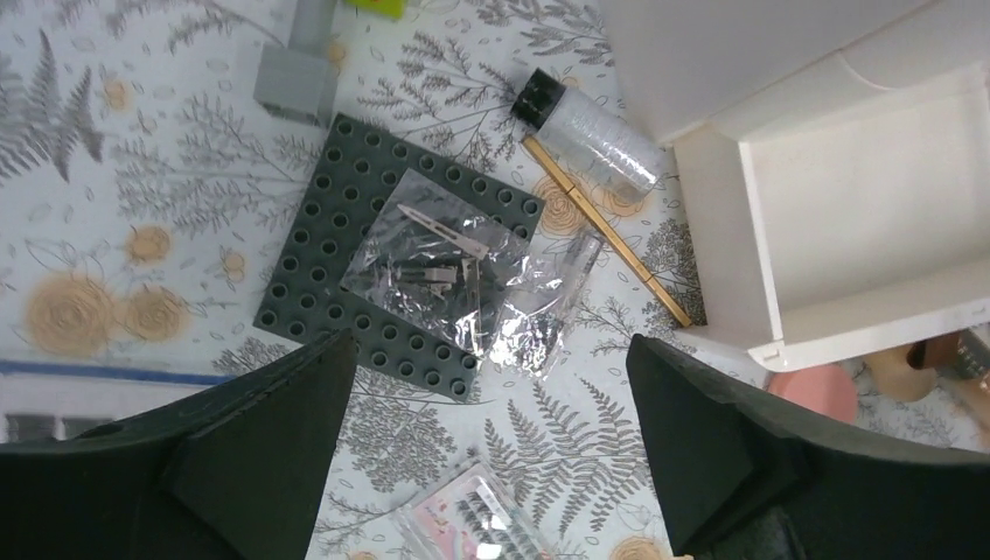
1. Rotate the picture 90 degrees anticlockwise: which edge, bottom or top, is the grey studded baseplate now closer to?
bottom
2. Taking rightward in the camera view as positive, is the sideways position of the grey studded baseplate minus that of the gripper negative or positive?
negative
